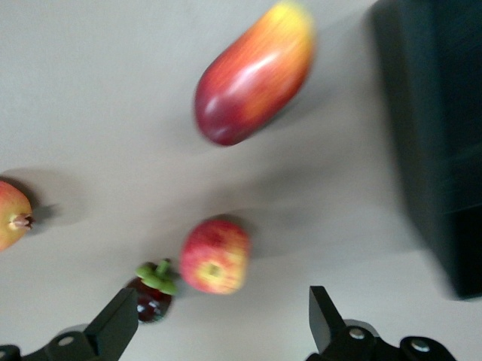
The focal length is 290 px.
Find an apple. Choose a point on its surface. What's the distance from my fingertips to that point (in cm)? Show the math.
Where the fingertips would meet: pixel (225, 294), depth ≈ 16.4 cm
Apple: pixel (215, 253), depth ≈ 27.4 cm
Ahead = object depth − fingertip depth = 27.4 − 16.4 = 11.0 cm
Right of the fingertips ≈ -1.6 cm
Down from the fingertips ≈ 0.4 cm
Straight-line distance = √(ahead² + right² + down²) = √(11.0² + (-1.6)² + 0.4²) = 11.1 cm
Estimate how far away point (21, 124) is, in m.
0.29
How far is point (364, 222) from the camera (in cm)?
32.2
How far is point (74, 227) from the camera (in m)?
0.34
